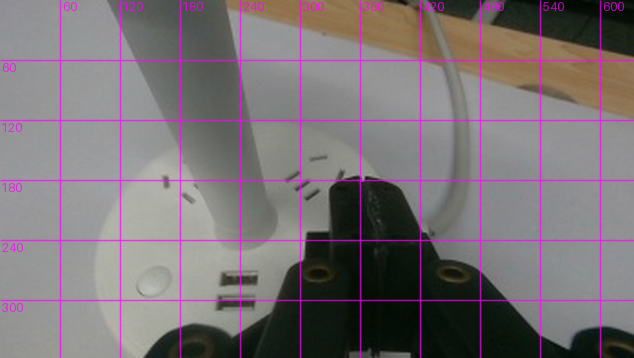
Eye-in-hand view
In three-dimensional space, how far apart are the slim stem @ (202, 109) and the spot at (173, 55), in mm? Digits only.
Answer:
16
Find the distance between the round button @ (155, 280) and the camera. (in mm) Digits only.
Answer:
140
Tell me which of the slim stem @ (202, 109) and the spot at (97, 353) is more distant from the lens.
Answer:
spot at (97, 353)
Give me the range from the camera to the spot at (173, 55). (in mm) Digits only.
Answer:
86
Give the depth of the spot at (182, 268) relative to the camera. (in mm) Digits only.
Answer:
142
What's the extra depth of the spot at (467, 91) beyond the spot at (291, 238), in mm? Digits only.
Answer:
95
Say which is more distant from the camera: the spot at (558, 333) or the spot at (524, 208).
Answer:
spot at (524, 208)
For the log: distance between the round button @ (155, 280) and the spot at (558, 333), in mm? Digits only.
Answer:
154
